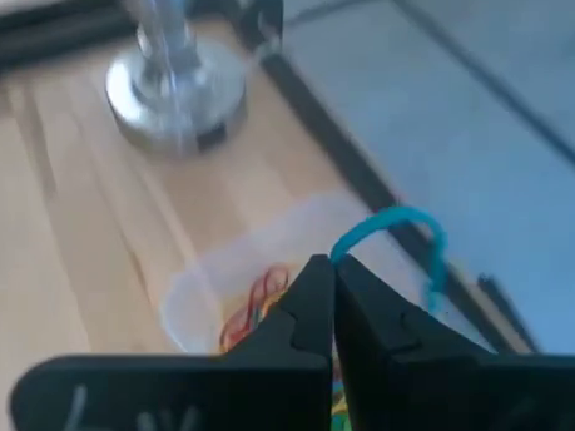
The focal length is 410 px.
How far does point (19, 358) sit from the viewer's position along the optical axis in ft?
0.91

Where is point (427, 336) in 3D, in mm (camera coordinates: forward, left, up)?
(68, -23, -20)

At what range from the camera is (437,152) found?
42.2cm

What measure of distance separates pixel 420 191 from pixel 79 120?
0.33 metres

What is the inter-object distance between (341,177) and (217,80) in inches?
5.60

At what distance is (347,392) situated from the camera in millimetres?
85

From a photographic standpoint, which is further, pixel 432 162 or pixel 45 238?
pixel 432 162

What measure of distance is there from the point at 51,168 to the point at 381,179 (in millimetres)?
291

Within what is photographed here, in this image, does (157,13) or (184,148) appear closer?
(157,13)

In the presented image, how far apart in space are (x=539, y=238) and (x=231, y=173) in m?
0.28

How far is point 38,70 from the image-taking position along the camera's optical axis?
0.41m

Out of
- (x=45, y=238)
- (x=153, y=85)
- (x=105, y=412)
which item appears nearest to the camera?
(x=105, y=412)

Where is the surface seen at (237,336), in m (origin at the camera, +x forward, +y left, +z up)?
(0.290, 0.036, -0.086)

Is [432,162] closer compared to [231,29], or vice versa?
[432,162]

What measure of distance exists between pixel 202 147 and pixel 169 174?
38mm

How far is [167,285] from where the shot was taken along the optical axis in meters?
0.31

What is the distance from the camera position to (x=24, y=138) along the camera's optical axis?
369 millimetres

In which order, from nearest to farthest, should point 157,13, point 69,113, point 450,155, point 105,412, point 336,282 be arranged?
point 105,412
point 336,282
point 157,13
point 69,113
point 450,155

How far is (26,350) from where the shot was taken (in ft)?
0.92

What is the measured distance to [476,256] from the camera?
0.33m

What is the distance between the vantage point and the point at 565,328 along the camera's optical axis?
30.9 cm

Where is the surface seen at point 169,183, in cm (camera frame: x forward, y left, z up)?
(35.4, 10.3, 2.8)

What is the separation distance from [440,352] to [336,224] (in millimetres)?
281
